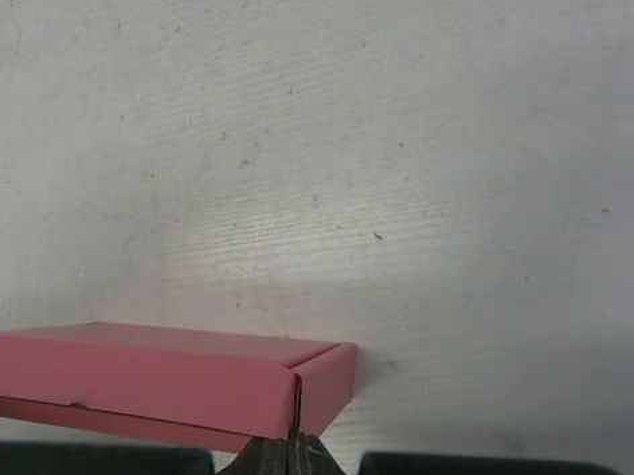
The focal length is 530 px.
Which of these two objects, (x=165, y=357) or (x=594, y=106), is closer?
(x=165, y=357)

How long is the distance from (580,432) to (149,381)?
152mm

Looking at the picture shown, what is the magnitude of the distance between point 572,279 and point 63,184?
238mm

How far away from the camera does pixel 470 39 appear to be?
219 mm

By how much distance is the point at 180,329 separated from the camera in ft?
0.777

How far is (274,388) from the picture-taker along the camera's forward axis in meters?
0.151

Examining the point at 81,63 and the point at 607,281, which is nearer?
the point at 607,281

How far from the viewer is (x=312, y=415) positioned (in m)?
0.164

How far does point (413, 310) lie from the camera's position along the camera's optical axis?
21.4cm

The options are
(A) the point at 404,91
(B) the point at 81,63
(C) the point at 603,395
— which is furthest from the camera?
(B) the point at 81,63

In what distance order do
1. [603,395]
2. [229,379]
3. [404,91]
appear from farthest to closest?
1. [404,91]
2. [603,395]
3. [229,379]

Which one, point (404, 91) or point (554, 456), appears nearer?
point (554, 456)

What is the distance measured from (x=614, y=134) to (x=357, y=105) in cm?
9.9

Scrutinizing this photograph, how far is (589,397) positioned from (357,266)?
0.097 m

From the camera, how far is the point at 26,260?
26.6 centimetres

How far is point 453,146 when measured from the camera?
0.217 metres

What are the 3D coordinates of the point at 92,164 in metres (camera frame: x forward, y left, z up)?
(0.262, 0.114, 0.037)

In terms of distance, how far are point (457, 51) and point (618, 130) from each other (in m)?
0.068

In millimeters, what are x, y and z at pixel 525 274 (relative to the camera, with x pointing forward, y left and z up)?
(205, -79, -14)

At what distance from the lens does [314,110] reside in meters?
0.234

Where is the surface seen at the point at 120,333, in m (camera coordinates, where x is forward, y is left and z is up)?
(0.206, 0.078, -0.038)

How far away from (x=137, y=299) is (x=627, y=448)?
20.7cm

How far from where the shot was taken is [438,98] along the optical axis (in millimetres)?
220
